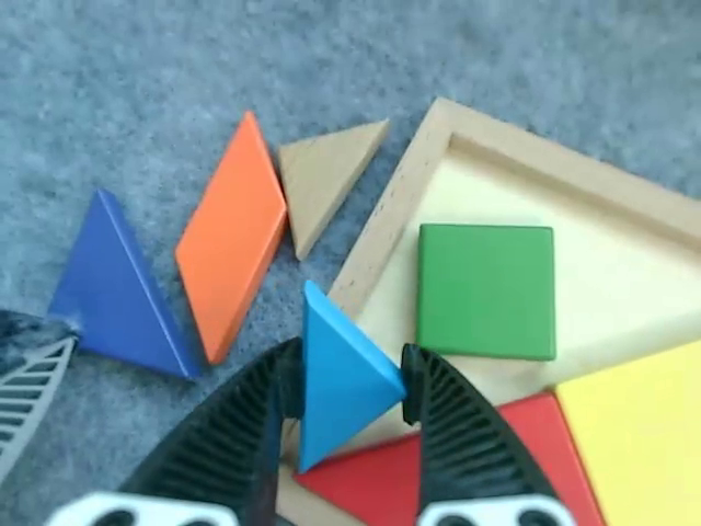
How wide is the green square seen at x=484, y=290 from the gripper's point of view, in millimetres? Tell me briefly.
Roughly 35mm.
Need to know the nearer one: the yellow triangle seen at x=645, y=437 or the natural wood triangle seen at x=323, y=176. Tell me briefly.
The yellow triangle is nearer the lens.
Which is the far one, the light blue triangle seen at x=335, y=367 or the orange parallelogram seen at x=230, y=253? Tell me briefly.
The orange parallelogram is farther.
